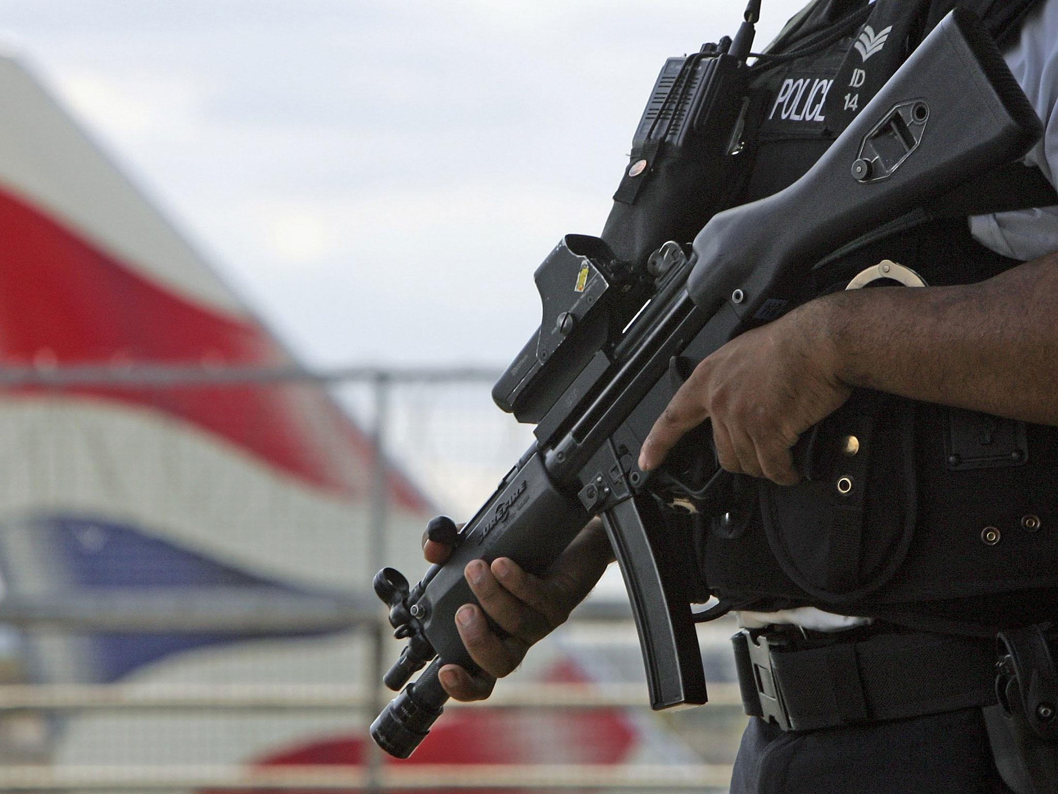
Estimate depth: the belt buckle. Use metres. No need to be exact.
1.4 m.
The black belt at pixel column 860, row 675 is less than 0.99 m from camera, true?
No.
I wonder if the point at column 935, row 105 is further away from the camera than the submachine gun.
No.
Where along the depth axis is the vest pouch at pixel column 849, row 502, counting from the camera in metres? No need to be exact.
1.3 m.
